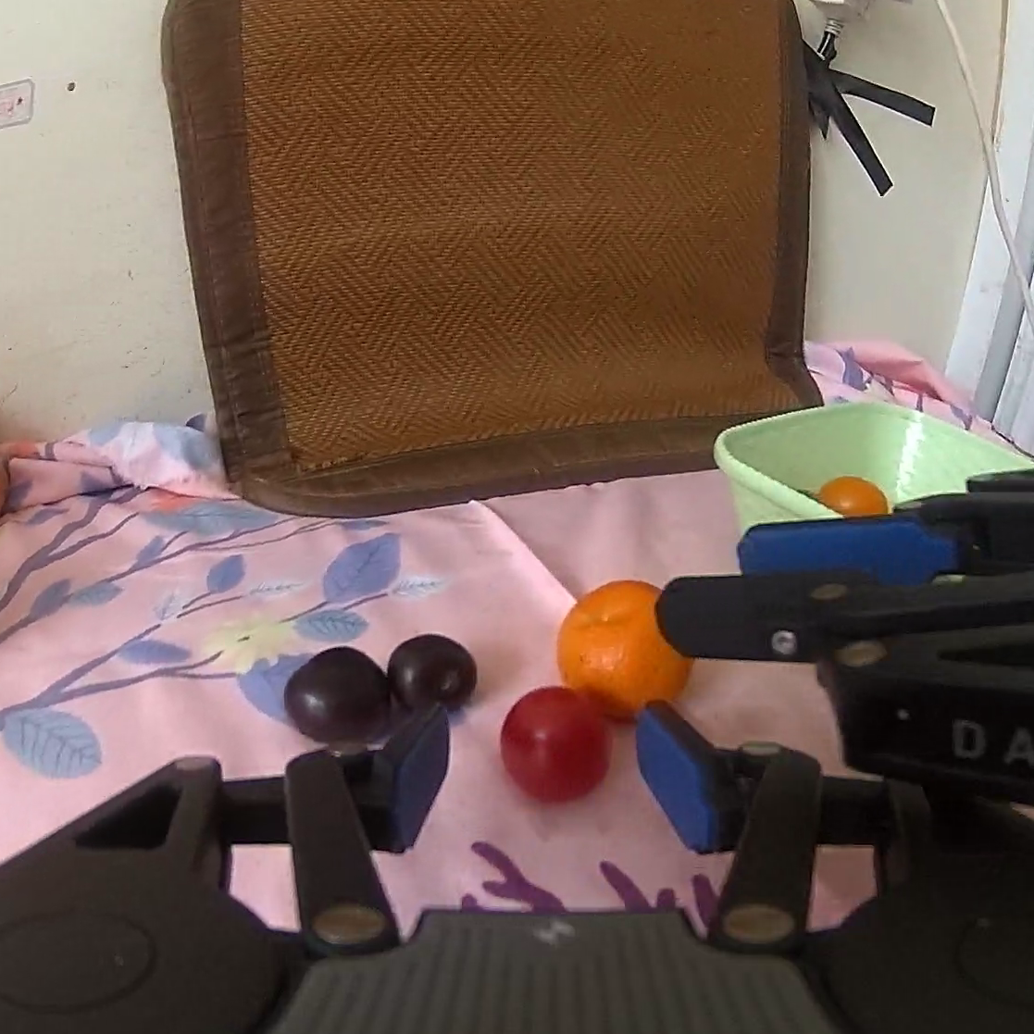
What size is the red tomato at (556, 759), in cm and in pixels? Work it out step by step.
Physical size ≈ 2.9 cm
Opposite edges: (556, 687), (556, 802)
Size in the image = 802 − 687 = 115 px
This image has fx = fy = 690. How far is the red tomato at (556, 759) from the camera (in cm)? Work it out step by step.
Distance = focal length × physical size / size in the image = 690 × 2.9 / 115 = 17.4 cm
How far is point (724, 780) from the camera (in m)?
0.106
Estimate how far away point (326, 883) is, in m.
0.065
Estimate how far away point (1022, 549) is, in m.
0.132
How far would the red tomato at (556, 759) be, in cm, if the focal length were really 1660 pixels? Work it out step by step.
Distance = focal length × physical size / size in the image = 1660 × 2.9 / 115 = 41.9 cm
